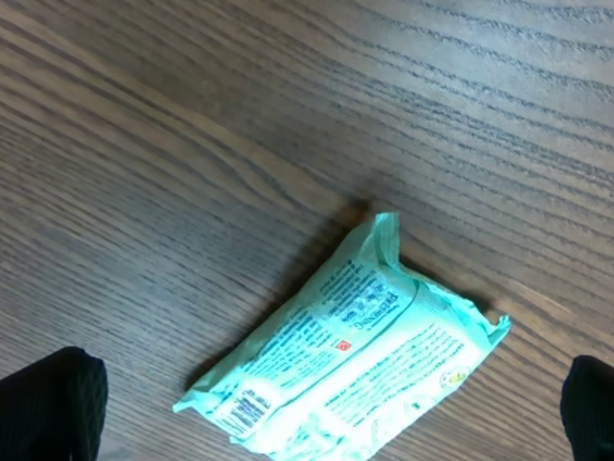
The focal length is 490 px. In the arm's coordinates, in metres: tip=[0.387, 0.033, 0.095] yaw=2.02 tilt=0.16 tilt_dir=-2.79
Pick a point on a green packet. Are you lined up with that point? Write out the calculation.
Green packet: at (373, 345)
Where the gripper would land: (323, 215)
Offset right in the picture ≈ 0.019 m
Offset up in the picture ≈ -0.041 m
Picture right, in the arm's axes = (cos(yaw), sin(yaw)) = (cos(2.02), sin(2.02)) = (-0.434, 0.901)
Picture up, in the arm's axes = (-sin(yaw), cos(yaw)) = (-0.901, -0.434)
Move = offset right · picture right + offset up · picture up = 0.019 · (-0.434, 0.901) + (-0.041) · (-0.901, -0.434) = (0.029, 0.035) m
Goal = tip + move = (0.387, 0.033) + (0.029, 0.035) = (0.416, 0.068) m
Distance to move = √(0.029² + 0.035²) = 0.045 m
Lined up (within 0.02 m)? 0.045 ≥ 0.02, so no
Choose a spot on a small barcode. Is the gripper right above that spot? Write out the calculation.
Small barcode: at (249, 408)
Where the gripper would land: (323, 215)
Offset right in the picture ≈ -0.030 m
Offset up in the picture ≈ -0.078 m
Picture right, in the arm's axes = (cos(yaw), sin(yaw)) = (cos(2.02), sin(2.02)) = (-0.434, 0.901)
Picture up, in the arm's axes = (-sin(yaw), cos(yaw)) = (-0.901, -0.434)
Move = offset right · picture right + offset up · picture up = -0.030 · (-0.434, 0.901) + (-0.078) · (-0.901, -0.434) = (0.083, 0.007) m
Goal = tip + move = (0.387, 0.033) + (0.083, 0.007) = (0.470, 0.040) m
Distance to move = √(0.083² + 0.007²) = 0.083 m
Lined up (within 0.02 m)? 0.083 ≥ 0.02, so no
